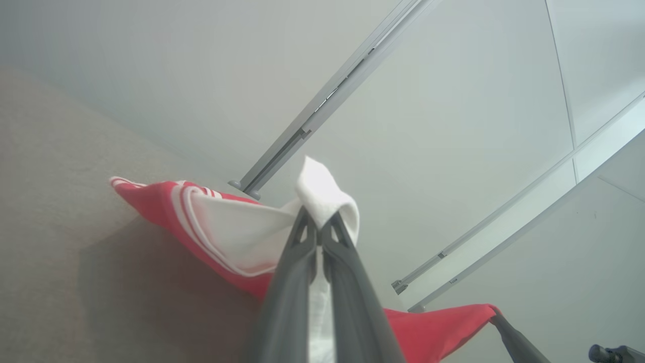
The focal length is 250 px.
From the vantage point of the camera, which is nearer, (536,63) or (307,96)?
(307,96)

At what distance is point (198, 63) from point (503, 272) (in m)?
1.421

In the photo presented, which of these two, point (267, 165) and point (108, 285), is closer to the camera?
point (108, 285)

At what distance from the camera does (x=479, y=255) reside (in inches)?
45.47

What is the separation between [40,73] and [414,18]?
2.775ft

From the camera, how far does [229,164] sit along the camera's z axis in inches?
27.75

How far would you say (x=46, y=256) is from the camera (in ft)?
0.550

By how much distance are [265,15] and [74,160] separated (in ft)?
1.509

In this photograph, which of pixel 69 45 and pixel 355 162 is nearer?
pixel 69 45

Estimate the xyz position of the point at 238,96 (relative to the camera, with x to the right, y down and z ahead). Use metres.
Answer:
(-0.199, -0.190, 0.613)

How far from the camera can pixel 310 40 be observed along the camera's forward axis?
1.939 ft

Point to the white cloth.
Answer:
(322, 193)

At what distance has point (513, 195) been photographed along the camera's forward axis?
115.1 centimetres

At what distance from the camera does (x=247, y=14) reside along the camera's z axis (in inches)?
20.77

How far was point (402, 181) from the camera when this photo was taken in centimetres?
92.5

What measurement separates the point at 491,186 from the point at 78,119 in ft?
4.296

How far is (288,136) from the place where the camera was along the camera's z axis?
2.331 feet

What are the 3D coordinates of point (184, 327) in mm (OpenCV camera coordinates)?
(-112, 128, 204)
